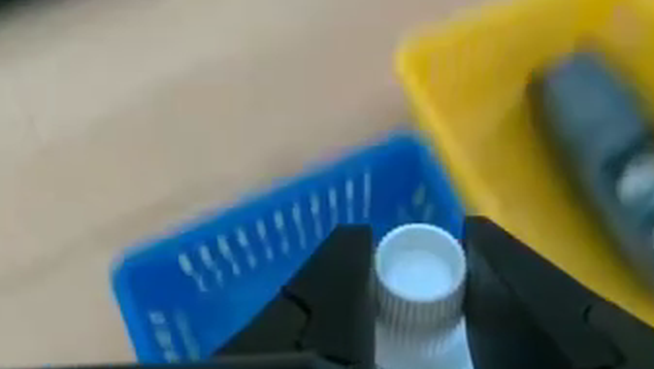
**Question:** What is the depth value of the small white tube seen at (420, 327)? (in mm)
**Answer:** About 91 mm.

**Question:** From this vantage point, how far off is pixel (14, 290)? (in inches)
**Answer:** About 9.8 in.

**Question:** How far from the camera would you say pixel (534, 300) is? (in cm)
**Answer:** About 7.4 cm.

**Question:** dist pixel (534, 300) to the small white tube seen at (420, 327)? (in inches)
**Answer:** About 0.8 in.

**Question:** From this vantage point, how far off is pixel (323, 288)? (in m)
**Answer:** About 0.078 m.

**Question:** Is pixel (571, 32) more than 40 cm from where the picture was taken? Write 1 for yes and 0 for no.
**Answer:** 0

